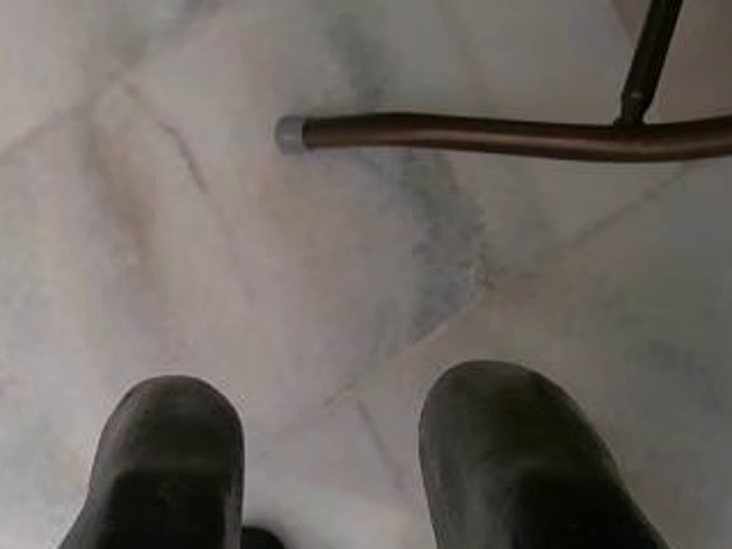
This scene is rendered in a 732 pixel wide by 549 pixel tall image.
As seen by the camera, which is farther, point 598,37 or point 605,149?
point 598,37

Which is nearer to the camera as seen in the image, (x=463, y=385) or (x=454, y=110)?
(x=463, y=385)

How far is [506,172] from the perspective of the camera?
2.305 feet

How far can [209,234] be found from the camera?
0.66 m

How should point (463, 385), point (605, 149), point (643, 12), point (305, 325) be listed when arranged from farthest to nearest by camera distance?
point (643, 12) > point (305, 325) > point (605, 149) > point (463, 385)

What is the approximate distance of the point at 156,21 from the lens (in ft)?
2.23

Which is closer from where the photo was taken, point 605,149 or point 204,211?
point 605,149

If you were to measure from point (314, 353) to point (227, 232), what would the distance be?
105 mm

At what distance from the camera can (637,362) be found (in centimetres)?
69.4

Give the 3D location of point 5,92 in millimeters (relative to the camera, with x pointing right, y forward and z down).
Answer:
(-255, 654, -129)

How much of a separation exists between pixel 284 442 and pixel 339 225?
16.0cm

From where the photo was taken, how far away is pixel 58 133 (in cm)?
65.5

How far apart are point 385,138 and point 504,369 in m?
0.54

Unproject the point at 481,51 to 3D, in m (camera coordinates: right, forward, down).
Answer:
(0.082, 0.714, -0.161)

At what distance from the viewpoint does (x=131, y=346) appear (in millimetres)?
637

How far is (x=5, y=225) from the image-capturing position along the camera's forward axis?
63.8cm

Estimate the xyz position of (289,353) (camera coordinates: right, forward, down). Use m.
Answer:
(-0.055, 0.655, 0.056)

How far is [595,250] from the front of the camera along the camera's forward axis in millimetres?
703

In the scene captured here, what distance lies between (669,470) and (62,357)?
43.8 cm

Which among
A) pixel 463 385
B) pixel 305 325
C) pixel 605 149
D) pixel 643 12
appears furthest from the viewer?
pixel 643 12

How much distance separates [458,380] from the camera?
0.11 metres

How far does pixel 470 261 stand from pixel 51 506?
0.34m

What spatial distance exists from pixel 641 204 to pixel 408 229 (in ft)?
0.57
